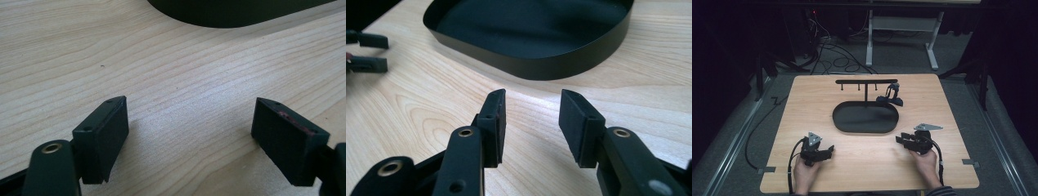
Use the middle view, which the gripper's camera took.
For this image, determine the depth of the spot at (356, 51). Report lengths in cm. 34.4 cm.
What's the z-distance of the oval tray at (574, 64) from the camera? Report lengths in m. 0.147 m.
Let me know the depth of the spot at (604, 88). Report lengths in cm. 14.3 cm.
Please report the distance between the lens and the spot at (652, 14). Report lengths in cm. 17.1 cm.
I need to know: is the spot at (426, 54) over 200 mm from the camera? Yes.
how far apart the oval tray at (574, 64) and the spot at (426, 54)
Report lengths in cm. 22.2 cm.
